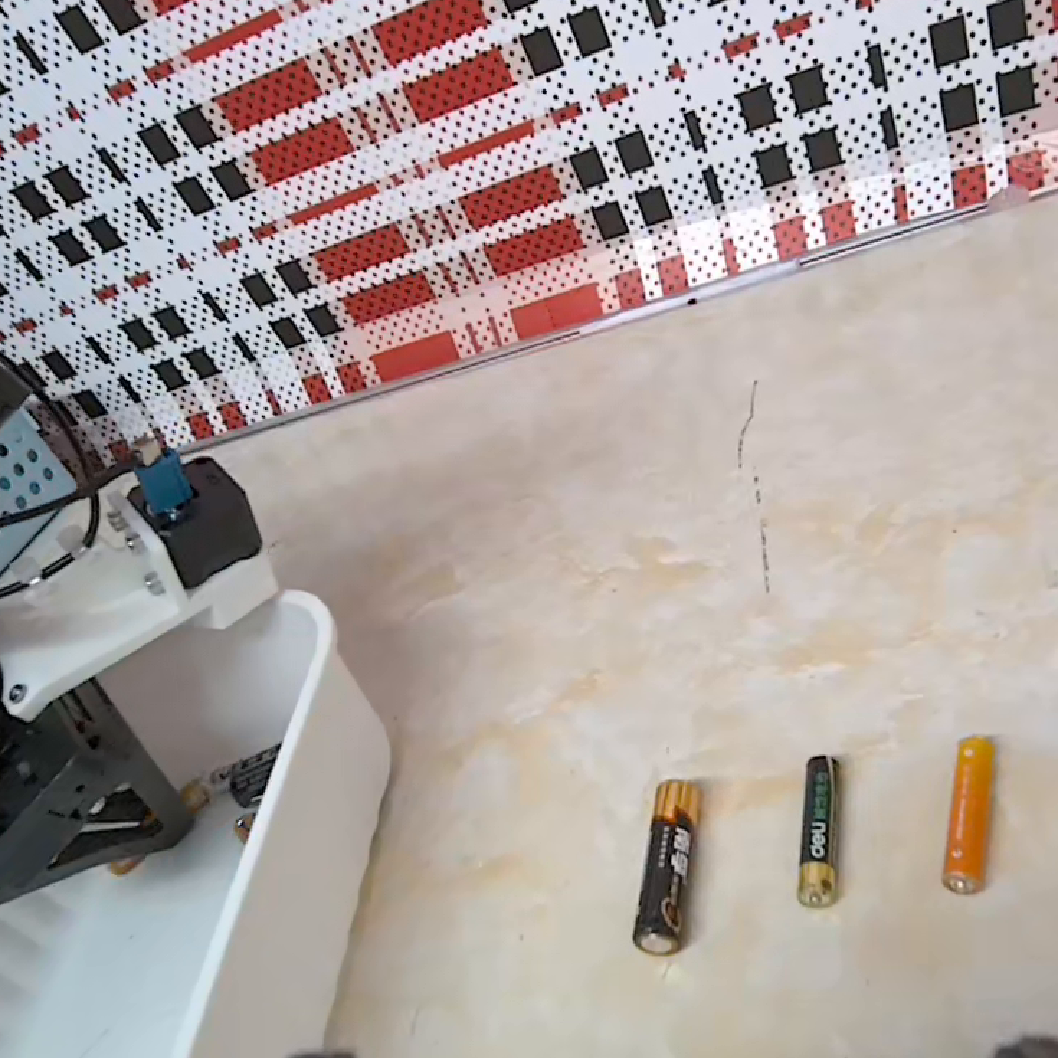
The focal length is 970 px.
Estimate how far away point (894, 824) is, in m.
0.285
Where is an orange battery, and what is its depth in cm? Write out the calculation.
Position in the image: (973, 780)
Endpoints: (962, 893), (977, 738)
Apparent size = √((977 − 962)² + (893 − 738)²) = 156 px
Physical size ≈ 4.3 cm
Distance from the camera = focal length × physical size ÷ apparent size = 970 × 4.3 ÷ 156 = 26.7 cm
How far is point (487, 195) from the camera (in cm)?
61.8
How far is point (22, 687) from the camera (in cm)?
30.8
